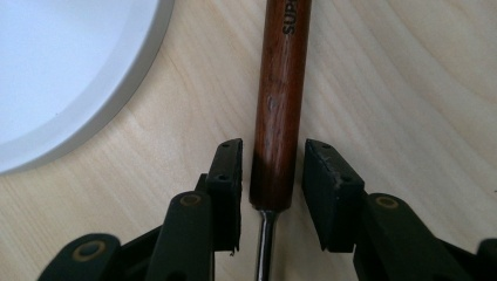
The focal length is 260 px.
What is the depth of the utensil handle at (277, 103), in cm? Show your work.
Real size: about 1.4 cm
Opposite edges: (258, 102), (300, 106)
Apparent size = sqrt((300 - 258)^2 + (106 - 102)^2) = 42 px
Distance = focal length * real size / apparent size = 260 * 1.4 / 42 = 8.7 cm
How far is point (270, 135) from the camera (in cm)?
8.7
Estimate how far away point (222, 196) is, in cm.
7.0
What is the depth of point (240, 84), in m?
0.117
